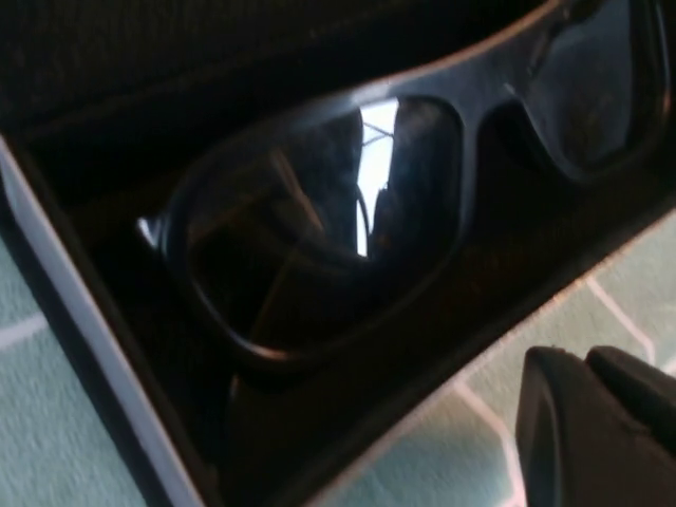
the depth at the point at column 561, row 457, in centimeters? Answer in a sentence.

The point at column 561, row 457 lies at roughly 7.8 cm from the camera.

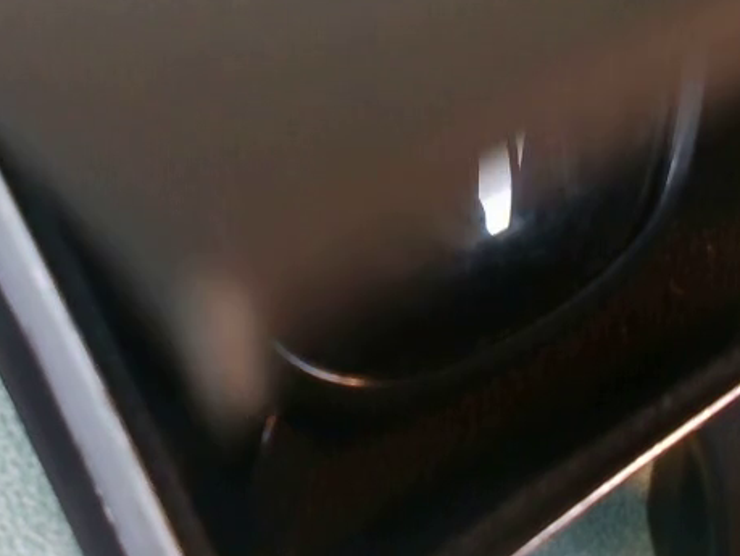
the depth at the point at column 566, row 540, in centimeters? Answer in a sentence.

The point at column 566, row 540 lies at roughly 12.6 cm from the camera.

